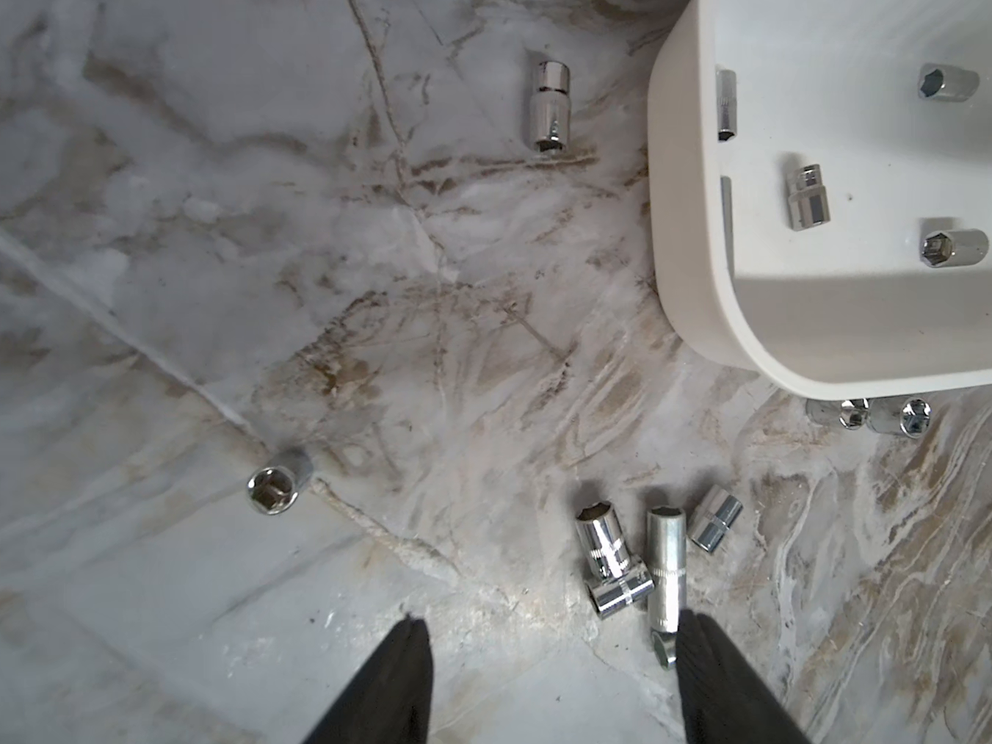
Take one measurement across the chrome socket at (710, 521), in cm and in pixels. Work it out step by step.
Real size ≈ 2.6 cm
Edge pixels: (695, 543), (730, 493)
Apparent size = √((730 − 695)² + (543 − 493)²) = 61 px
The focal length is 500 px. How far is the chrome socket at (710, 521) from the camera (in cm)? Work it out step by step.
Depth = focal length × real size / apparent size = 500 × 2.6 / 61 = 21.3 cm
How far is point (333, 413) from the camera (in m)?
0.188
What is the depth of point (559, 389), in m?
0.212
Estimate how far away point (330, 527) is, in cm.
18.9
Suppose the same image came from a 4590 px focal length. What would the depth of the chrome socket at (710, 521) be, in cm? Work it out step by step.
Depth = focal length × real size / apparent size = 4590 × 2.6 / 61 = 195.6 cm
